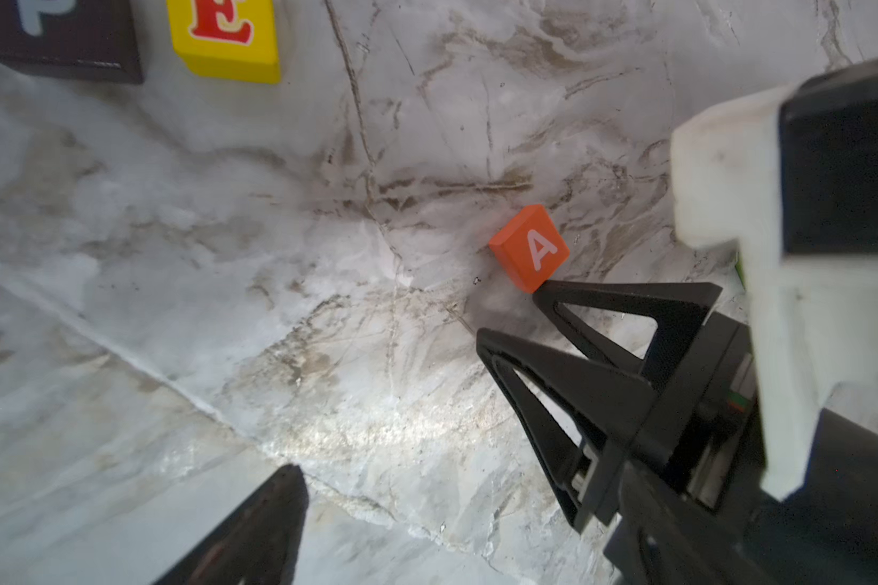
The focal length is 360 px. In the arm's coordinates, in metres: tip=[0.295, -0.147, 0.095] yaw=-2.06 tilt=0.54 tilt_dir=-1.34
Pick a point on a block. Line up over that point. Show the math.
Block: pixel (532, 247)
Where the gripper would land: (392, 371)
Offset right in the picture ≈ 0.065 m
Offset up in the picture ≈ 0.055 m
Picture right, in the arm's axes = (cos(yaw), sin(yaw)) = (cos(-2.06), sin(-2.06)) = (-0.470, -0.883)
Picture up, in the arm's axes = (-sin(yaw), cos(yaw)) = (0.883, -0.470)
Move = offset right * picture right + offset up * picture up = 0.065 * (-0.470, -0.883) + 0.055 * (0.883, -0.470) = (0.018, -0.083) m
Goal = tip + move = (0.295, -0.147) + (0.018, -0.083) = (0.313, -0.230) m
Distance to move = sqrt(0.018^2 + (-0.083)^2) = 0.085 m
Already lined up (within 0.02 m)? 0.085 >= 0.02, so no
